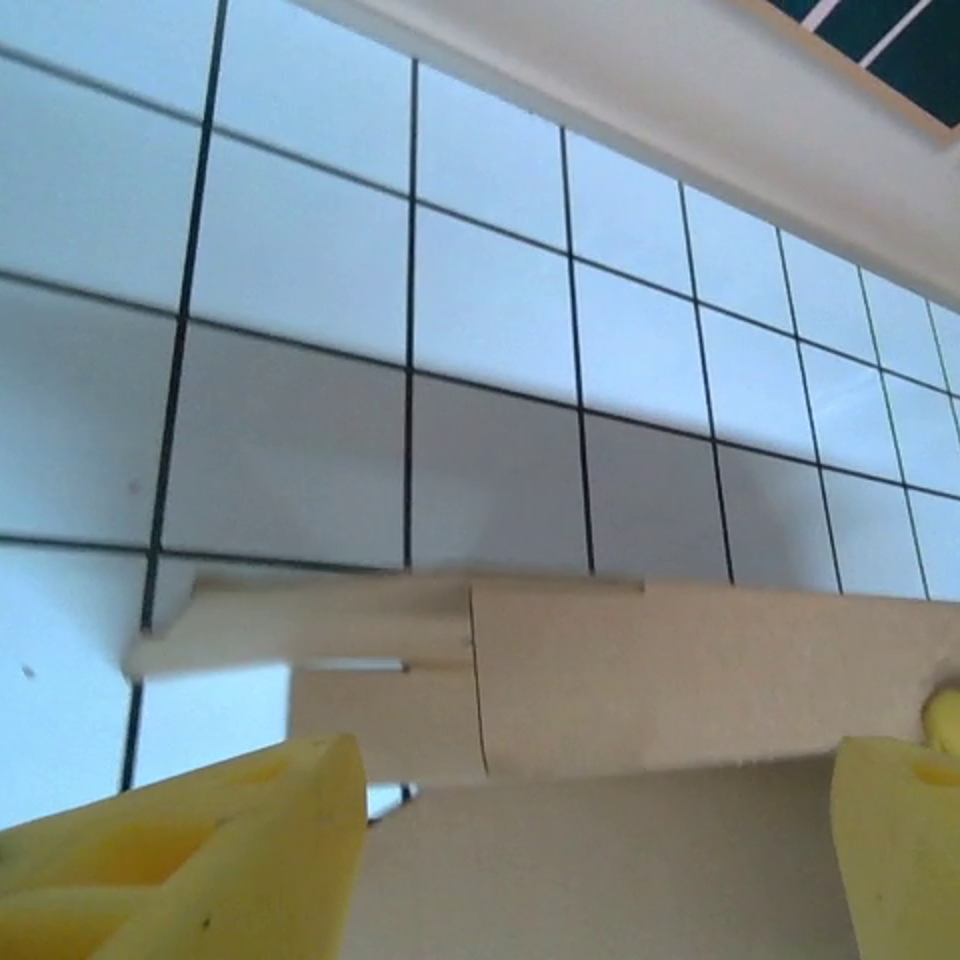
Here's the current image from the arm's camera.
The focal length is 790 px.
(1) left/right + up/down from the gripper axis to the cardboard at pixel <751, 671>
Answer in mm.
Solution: right by 44mm, down by 73mm
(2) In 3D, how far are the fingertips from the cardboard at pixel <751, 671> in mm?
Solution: 136mm
